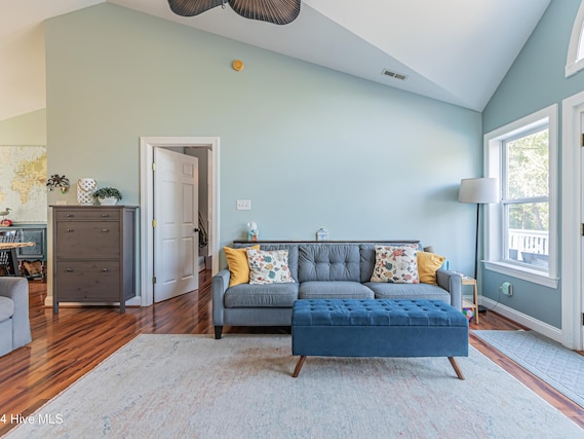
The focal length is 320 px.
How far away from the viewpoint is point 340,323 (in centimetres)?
213

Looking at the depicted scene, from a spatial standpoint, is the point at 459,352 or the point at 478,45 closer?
the point at 459,352

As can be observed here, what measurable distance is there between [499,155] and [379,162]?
143 cm

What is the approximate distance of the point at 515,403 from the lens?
1867 millimetres

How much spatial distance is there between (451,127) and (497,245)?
1.54 m

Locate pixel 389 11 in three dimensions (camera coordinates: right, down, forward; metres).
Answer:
(0.92, -1.95, 2.97)

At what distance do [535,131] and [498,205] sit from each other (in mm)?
913

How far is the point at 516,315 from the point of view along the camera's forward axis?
3298 millimetres

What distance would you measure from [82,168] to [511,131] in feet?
16.5

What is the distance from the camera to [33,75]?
497 centimetres

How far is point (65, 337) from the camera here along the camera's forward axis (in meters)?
2.99

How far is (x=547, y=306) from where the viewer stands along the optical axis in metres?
2.91

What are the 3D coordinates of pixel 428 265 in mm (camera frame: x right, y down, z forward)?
(1400, 473, 3234)

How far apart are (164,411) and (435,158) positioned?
3777mm

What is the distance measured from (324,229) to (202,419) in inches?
101

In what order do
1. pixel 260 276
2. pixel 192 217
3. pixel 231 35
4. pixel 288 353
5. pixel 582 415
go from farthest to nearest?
1. pixel 192 217
2. pixel 231 35
3. pixel 260 276
4. pixel 288 353
5. pixel 582 415

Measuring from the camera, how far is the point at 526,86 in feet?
10.4

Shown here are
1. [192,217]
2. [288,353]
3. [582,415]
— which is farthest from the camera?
[192,217]

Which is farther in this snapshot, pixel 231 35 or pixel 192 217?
pixel 192 217

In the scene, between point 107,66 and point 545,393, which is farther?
point 107,66

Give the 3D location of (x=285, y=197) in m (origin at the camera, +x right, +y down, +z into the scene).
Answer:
(-0.07, -0.27, 3.95)

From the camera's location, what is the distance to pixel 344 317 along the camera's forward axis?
216cm

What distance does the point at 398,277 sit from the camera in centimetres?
319
